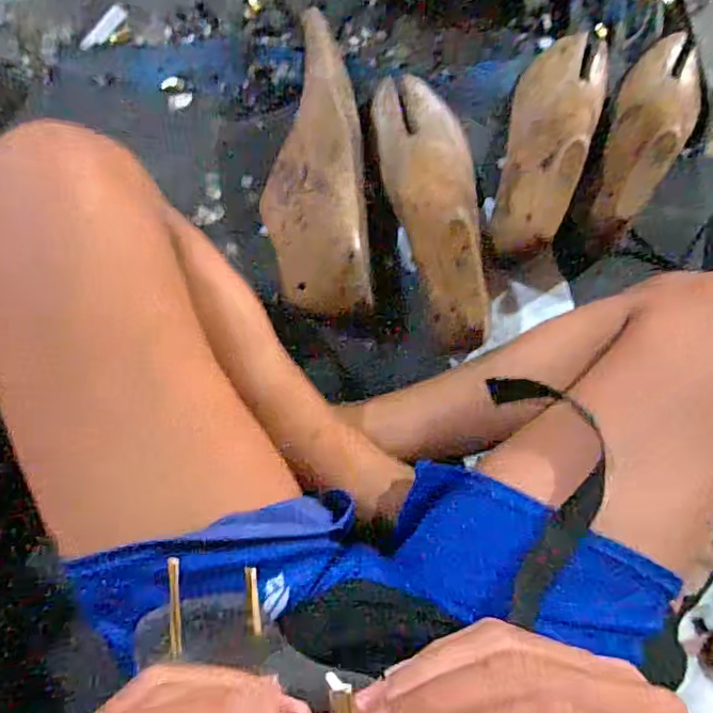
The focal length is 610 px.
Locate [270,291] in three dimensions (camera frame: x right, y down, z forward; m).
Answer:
(-0.075, -0.056, 0.527)

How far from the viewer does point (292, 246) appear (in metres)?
0.508

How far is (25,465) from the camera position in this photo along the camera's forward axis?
349 mm

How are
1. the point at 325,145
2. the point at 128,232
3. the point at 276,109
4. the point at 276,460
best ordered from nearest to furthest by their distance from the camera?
1. the point at 128,232
2. the point at 276,460
3. the point at 325,145
4. the point at 276,109

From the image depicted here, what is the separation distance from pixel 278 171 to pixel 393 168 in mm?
98

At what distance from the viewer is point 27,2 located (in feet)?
1.754

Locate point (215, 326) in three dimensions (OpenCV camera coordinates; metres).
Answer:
(-0.088, -0.019, 0.379)

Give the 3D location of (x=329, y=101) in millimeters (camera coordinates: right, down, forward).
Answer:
(-21, -199, 475)

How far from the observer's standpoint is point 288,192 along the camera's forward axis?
0.499m

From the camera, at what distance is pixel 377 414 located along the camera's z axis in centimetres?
49.4

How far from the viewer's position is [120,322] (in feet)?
1.143

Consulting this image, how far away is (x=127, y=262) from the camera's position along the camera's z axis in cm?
34.6

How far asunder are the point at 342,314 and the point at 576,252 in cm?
21.6

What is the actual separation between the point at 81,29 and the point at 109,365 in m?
0.365

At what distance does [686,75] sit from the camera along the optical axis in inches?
22.48

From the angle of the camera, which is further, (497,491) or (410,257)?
(410,257)

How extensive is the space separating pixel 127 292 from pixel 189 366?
0.184 ft

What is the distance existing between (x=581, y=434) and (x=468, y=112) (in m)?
0.324

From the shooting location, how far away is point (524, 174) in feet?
1.670

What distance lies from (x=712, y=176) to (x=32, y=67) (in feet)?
2.038

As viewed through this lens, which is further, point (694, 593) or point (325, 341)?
point (694, 593)

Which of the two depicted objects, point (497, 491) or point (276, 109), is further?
point (276, 109)

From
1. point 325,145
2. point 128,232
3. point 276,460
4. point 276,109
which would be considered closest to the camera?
point 128,232
